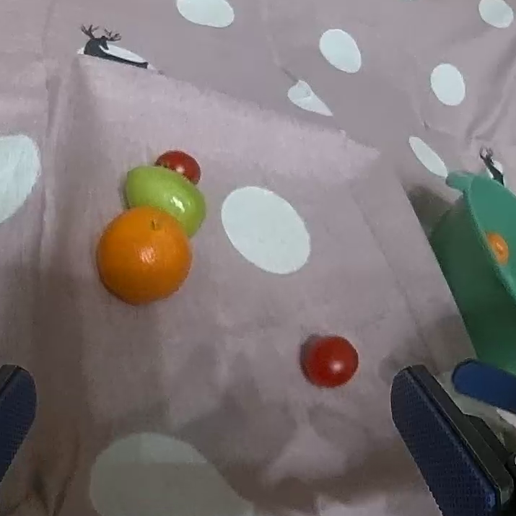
What's bigger in reality, the orange @ <145, 247> or the red tomato @ <329, 359>?
The orange
Is the orange @ <145, 247> located up or down from the red tomato @ <329, 359>, as seen in the picture?
Up
left or right: which way must the green fruit @ <153, 186> shift to be centred horizontally in the frame?
Right
Is the green fruit @ <153, 186> down or up from the red tomato @ <329, 359>, going by the image?
Up
Is the orange @ <145, 247> to the left or right of the red tomato @ <329, 359> in the image?
Left
